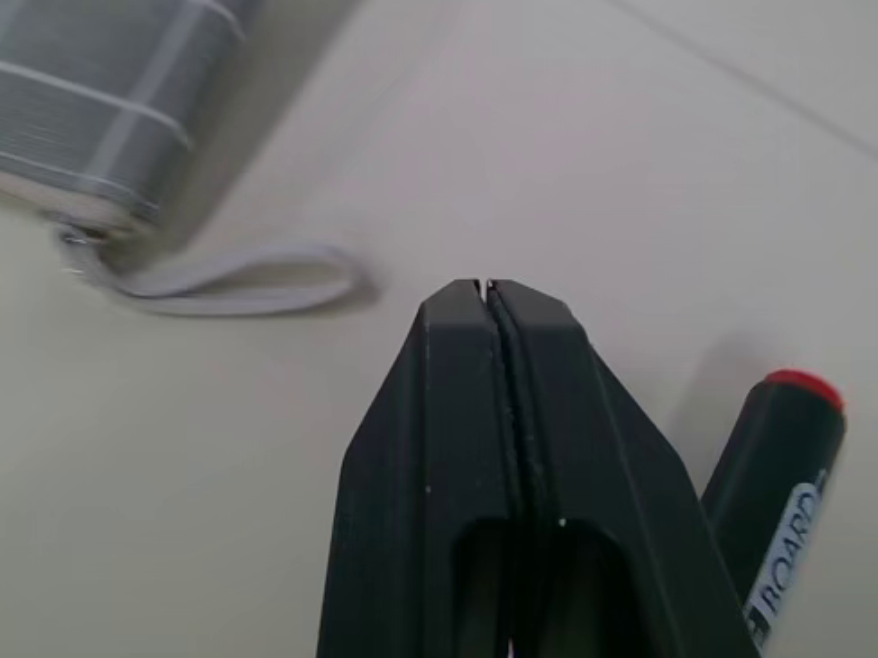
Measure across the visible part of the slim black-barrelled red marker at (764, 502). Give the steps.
Physical size: about 2.1 cm
Opposite edges: (710, 481), (814, 522)
Size in pixels = sqrt((814 - 710)^2 + (522 - 481)^2) = 112 px
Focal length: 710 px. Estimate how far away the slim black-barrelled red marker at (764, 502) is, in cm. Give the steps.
Distance = focal length * physical size / size in pixels = 710 * 2.1 / 112 = 13.3 cm
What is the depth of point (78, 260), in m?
0.157
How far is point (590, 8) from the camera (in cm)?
24.1
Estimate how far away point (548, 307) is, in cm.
8.1
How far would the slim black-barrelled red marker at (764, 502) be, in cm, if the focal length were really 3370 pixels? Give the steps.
Distance = focal length * physical size / size in pixels = 3370 * 2.1 / 112 = 63.2 cm
